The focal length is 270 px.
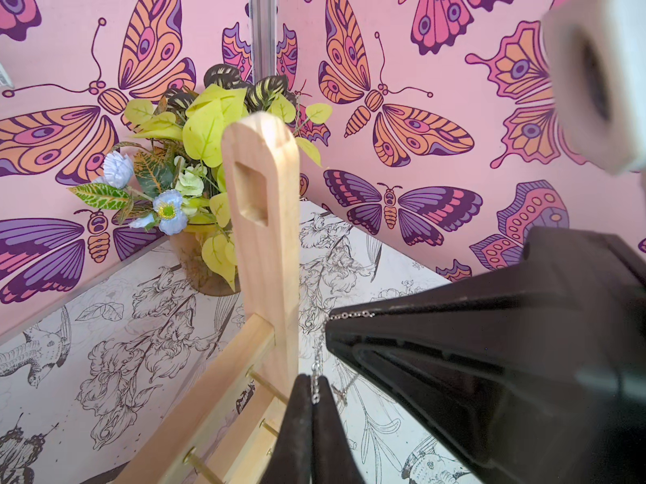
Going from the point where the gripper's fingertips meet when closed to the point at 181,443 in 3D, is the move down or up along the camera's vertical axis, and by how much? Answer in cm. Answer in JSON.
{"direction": "down", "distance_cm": 3.0}

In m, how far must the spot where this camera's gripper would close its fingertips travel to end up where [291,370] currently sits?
0.09

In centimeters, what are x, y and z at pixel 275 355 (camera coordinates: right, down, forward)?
(-3.0, 6.6, 17.0)

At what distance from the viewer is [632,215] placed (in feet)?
1.23

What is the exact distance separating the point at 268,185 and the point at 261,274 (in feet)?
0.16

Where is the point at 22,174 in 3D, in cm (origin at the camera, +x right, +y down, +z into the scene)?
(-39.5, -8.4, 33.9)

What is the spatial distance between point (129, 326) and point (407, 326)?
46.1cm

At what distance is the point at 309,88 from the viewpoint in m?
0.55

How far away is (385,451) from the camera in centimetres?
34.7

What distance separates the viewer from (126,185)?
29.7 cm

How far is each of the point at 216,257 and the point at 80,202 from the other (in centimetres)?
29.4

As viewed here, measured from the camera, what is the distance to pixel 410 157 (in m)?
0.50

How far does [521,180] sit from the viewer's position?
0.42m

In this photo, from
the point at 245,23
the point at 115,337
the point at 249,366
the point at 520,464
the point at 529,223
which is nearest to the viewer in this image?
the point at 520,464

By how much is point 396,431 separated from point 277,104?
43.3 centimetres

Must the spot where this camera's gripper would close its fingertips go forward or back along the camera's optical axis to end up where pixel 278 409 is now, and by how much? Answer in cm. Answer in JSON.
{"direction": "forward", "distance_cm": 11.8}

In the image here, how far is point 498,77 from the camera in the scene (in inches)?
14.82

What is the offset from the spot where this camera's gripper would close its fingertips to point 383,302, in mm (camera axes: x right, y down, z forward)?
(27, -26, 13)

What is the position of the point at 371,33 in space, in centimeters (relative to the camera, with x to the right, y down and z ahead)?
(7.7, -31.6, 43.6)

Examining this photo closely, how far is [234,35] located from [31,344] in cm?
58.0

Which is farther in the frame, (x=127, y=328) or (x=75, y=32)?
(x=127, y=328)

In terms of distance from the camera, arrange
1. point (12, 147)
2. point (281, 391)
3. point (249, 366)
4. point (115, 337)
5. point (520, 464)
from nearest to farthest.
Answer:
point (520, 464)
point (249, 366)
point (281, 391)
point (12, 147)
point (115, 337)

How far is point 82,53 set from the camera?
13.33 inches

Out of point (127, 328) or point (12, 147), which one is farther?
point (127, 328)

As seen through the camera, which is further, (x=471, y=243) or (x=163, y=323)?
(x=471, y=243)

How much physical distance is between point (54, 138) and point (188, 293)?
0.27 m

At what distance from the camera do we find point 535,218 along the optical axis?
1.448 feet
